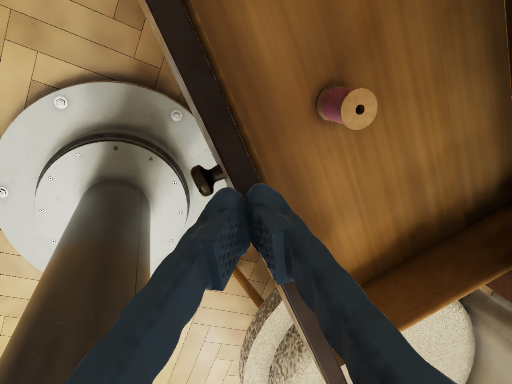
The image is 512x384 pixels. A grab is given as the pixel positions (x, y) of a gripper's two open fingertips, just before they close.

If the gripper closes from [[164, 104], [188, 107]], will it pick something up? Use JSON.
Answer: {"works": false, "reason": "misses"}

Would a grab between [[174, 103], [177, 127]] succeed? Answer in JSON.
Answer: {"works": true}

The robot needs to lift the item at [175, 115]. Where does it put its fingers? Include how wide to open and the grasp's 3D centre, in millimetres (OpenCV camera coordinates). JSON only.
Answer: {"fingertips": [[175, 126], [178, 105]], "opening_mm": 50, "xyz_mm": [-186, -180, 843]}

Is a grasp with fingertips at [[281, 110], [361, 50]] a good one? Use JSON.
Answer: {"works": false, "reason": "slips"}

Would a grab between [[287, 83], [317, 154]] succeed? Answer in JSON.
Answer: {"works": false, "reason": "slips"}

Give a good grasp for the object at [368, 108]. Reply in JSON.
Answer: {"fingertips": [[329, 136], [348, 70]]}

